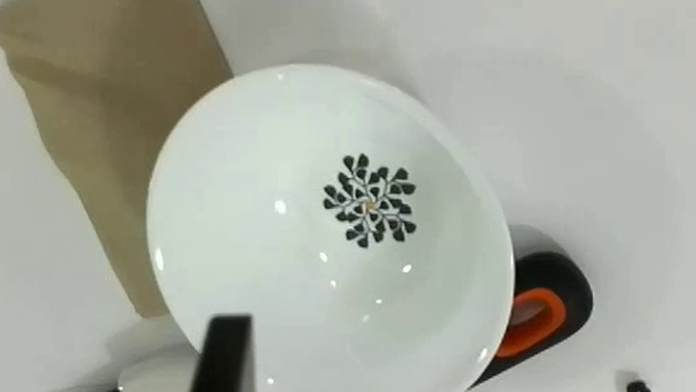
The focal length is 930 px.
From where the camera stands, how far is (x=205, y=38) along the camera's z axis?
0.39 m

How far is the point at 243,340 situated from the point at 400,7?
243 millimetres

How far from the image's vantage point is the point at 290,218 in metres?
0.38

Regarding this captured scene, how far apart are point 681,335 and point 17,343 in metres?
0.33

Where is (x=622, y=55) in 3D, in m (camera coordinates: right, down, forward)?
(0.100, -0.051, 0.345)

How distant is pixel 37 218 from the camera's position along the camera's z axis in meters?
0.46

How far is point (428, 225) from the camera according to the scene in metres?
0.36

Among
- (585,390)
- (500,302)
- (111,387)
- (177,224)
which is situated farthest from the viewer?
(111,387)

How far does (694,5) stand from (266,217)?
175 mm

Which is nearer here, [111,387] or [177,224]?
[177,224]

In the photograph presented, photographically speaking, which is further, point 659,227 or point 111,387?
point 111,387

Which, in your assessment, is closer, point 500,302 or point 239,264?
point 500,302

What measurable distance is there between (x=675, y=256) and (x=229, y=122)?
180 millimetres

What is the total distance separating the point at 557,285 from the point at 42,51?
24.5 centimetres

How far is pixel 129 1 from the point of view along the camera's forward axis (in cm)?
39.4

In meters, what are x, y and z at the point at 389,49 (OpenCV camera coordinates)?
(0.016, -0.057, 0.371)

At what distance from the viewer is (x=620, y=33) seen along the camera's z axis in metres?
0.34

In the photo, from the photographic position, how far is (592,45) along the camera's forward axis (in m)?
0.35

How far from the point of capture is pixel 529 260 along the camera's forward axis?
376mm

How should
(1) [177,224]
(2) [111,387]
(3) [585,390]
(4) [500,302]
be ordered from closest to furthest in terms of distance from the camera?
(4) [500,302] → (1) [177,224] → (3) [585,390] → (2) [111,387]

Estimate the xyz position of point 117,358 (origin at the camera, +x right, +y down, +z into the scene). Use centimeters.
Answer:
(-11.8, 8.3, 47.2)

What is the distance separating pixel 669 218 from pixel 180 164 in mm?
187

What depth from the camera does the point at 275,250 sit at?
0.38 meters
